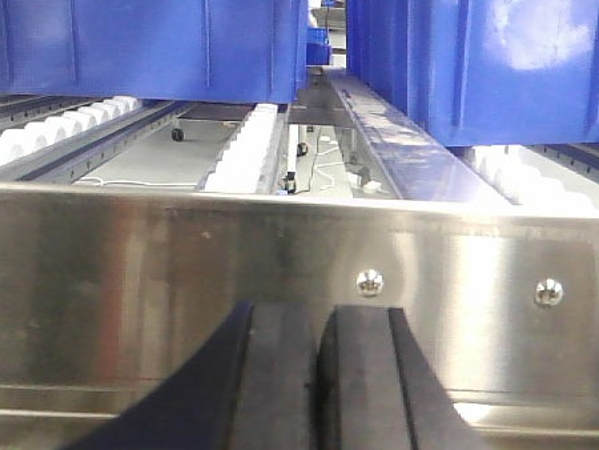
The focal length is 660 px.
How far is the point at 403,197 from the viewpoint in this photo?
0.976ft

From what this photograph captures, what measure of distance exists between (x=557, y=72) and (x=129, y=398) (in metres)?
0.375

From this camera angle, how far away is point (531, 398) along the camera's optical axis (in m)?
0.213

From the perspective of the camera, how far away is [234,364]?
0.092 m

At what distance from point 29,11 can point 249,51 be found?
21.4cm

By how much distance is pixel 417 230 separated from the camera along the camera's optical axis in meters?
0.207

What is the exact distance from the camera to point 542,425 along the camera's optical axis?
8.49 inches

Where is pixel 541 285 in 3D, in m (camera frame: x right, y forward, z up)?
(0.077, 0.211, -0.019)

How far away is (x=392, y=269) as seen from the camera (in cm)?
20.6

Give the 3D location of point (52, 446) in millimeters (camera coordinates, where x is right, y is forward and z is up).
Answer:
(-79, 213, -71)

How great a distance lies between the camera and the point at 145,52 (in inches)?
26.09

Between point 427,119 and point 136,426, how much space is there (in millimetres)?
422

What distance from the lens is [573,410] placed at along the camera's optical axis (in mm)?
216

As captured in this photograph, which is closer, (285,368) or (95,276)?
(285,368)

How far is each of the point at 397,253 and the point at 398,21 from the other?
38.1cm

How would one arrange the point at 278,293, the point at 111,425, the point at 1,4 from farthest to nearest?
the point at 1,4 → the point at 278,293 → the point at 111,425

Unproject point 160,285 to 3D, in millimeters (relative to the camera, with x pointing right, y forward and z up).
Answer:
(-44, 211, -19)

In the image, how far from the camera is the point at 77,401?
0.222 metres

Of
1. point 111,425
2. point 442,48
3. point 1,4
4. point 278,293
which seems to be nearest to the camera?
point 111,425

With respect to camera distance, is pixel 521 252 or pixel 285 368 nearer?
pixel 285 368

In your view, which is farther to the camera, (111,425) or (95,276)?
(95,276)

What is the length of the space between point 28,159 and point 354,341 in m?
0.355

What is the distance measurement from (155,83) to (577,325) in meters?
0.547
